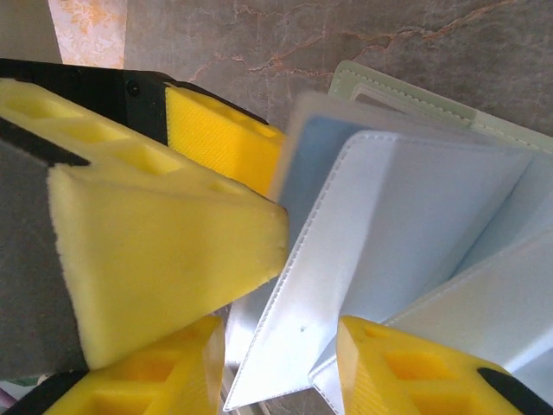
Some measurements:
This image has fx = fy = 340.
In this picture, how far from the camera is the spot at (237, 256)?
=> The distance between the lens and the spot at (237, 256) is 63 mm.
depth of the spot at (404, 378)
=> Judging by eye, the spot at (404, 378) is 72 mm from the camera.
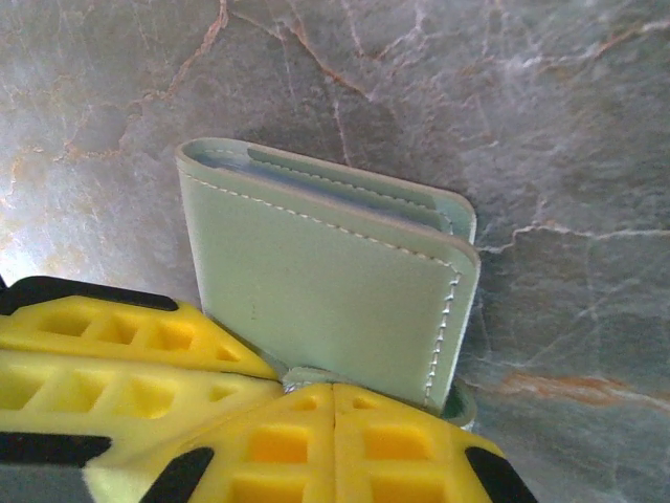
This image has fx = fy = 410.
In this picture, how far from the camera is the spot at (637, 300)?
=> The distance between the lens and the spot at (637, 300) is 62 mm.
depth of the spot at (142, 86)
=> Judging by eye, the spot at (142, 86) is 123 mm from the camera.
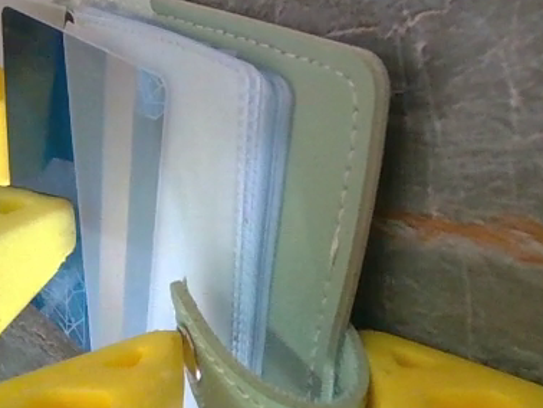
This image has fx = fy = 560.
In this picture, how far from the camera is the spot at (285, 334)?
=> The distance between the lens and the spot at (285, 334) is 96 mm.
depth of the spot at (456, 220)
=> Judging by eye, the spot at (456, 220) is 78 mm from the camera.
